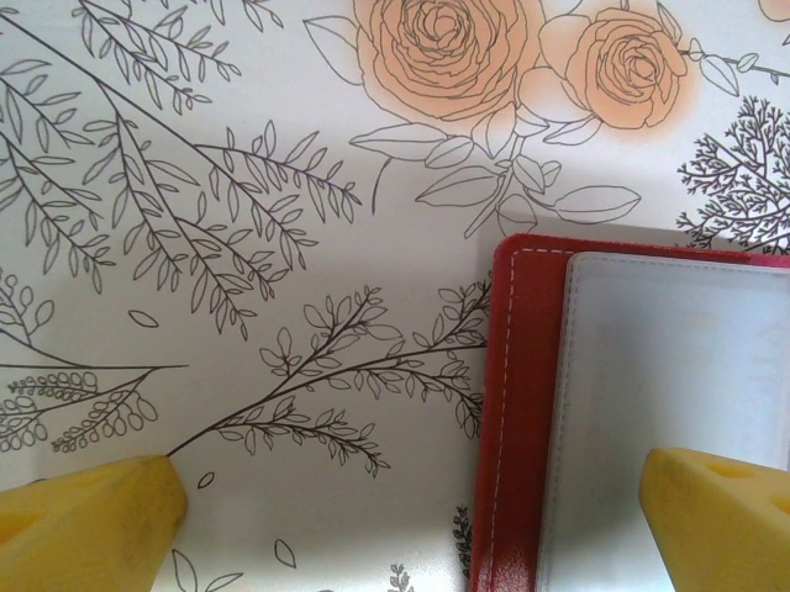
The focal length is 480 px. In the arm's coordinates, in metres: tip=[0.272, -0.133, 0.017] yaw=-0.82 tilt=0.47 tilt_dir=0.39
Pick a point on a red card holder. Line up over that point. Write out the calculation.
Red card holder: at (531, 262)
Going straight down, the gripper lands at: (402, 460)
Error right in the picture ≈ 0.025 m
Error up in the picture ≈ 0.041 m
Picture right, in the arm's axes = (cos(yaw), sin(yaw)) = (cos(-0.82), sin(-0.82)) = (0.682, -0.731)
Picture up, in the arm's axes = (-sin(yaw), cos(yaw)) = (0.731, 0.682)
Move = error right · picture right + error up · picture up = 0.025 · (0.682, -0.731) + 0.041 · (0.731, 0.682) = (0.047, 0.010) m
New position = tip + move = (0.272, -0.133) + (0.047, 0.010) = (0.319, -0.123) m
Length of the move = √(0.047² + 0.010²) = 0.048 m
Already lined up (within 0.02 m)? 0.048 ≥ 0.02, so no
